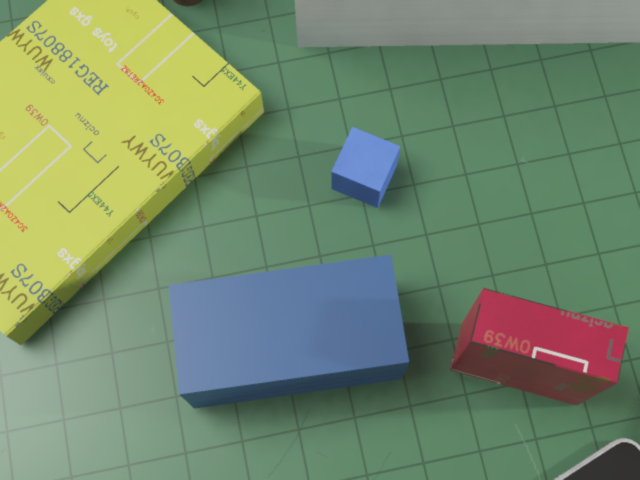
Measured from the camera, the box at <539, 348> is 48 cm away.
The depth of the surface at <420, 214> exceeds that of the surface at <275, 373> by 8 cm.
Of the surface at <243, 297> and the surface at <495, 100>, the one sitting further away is the surface at <495, 100>.
